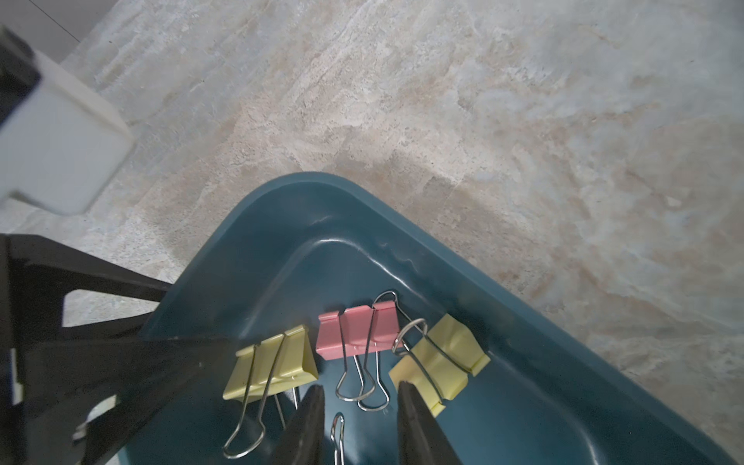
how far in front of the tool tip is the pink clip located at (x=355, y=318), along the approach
6.5 cm.
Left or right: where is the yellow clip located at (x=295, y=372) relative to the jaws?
Left.
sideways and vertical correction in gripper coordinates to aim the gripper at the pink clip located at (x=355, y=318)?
0.5 cm left; 2.3 cm down.
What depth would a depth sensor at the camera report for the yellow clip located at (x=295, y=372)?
15.0 cm.
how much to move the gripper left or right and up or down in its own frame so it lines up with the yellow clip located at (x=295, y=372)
3.8 cm left; 3.9 cm down.
